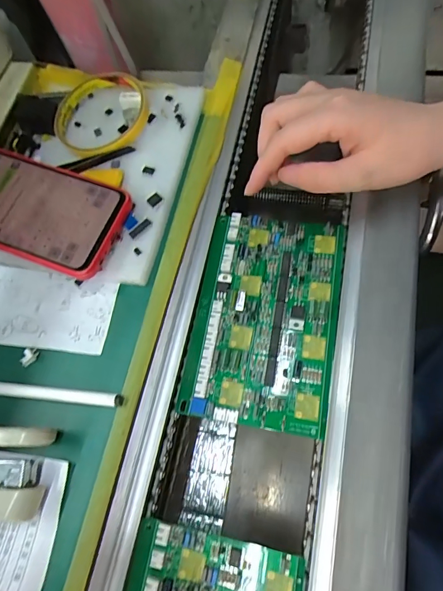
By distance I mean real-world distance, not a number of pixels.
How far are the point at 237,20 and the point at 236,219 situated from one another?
225 millimetres

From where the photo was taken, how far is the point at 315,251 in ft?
0.979

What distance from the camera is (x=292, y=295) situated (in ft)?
0.931

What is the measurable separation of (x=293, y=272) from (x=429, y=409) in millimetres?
208

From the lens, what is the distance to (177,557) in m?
0.234

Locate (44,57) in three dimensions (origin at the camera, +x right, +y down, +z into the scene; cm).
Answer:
(-27.2, -36.6, 61.2)

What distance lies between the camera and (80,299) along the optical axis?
30.0 centimetres

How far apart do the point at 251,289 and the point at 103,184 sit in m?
0.139

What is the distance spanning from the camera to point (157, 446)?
0.843 feet

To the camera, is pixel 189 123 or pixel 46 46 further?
pixel 46 46

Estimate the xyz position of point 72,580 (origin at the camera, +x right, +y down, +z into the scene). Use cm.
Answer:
(-7.7, 14.7, 20.6)

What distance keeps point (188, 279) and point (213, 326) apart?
1.61 inches

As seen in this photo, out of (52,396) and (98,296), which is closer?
(52,396)

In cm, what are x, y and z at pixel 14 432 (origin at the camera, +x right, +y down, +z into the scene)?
(-12.3, 8.1, 23.6)

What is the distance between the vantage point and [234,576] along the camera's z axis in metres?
0.226

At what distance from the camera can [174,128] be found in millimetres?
332

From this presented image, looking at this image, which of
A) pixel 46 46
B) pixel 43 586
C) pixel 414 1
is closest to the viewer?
pixel 43 586

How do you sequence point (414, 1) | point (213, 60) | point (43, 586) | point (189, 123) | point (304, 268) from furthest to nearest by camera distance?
1. point (414, 1)
2. point (213, 60)
3. point (189, 123)
4. point (304, 268)
5. point (43, 586)

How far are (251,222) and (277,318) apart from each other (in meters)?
0.080

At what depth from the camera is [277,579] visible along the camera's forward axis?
0.223m

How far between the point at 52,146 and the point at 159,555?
32.9 cm

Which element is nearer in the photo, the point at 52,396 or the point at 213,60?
the point at 52,396

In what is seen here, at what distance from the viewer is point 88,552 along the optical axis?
0.216 m
